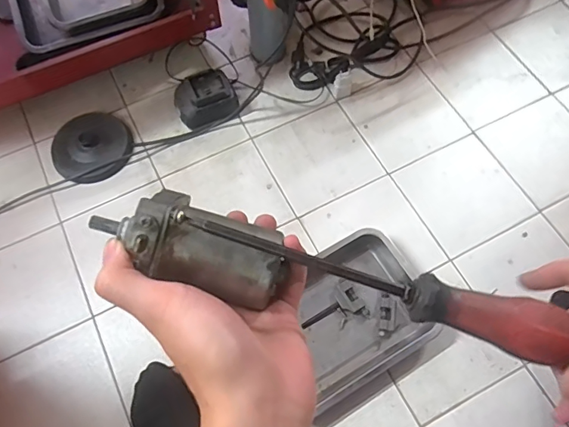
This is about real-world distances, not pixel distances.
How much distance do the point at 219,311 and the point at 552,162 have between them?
34.06 inches

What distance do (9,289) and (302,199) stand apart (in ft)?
1.793

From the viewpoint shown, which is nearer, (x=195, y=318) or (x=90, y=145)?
(x=195, y=318)

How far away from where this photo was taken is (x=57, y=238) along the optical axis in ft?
2.769

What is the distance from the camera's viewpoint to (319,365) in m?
0.738

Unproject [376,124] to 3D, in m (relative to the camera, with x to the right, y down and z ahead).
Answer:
(0.184, -0.179, 0.928)

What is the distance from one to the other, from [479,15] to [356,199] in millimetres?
539

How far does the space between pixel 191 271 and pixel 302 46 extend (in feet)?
2.678

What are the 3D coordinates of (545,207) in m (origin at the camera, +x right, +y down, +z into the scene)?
(0.475, -0.010, 0.847)

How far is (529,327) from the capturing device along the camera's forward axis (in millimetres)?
247

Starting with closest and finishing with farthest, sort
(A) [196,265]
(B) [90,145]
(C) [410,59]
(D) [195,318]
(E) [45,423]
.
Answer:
(D) [195,318], (A) [196,265], (E) [45,423], (B) [90,145], (C) [410,59]

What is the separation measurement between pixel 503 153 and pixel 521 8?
0.383 metres

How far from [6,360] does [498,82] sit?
1060mm

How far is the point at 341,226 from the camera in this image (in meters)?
0.848

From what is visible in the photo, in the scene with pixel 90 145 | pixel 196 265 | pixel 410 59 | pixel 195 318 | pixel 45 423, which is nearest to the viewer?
pixel 195 318

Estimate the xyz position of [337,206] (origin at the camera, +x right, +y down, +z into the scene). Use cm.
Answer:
(9.9, -1.4, 86.3)

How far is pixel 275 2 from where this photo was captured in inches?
31.60

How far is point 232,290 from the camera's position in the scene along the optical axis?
272mm

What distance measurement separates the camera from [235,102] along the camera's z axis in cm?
90.9

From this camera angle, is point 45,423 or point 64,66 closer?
point 45,423

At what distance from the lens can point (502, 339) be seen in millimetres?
251

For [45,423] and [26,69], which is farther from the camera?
[26,69]

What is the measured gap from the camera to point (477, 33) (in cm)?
100.8
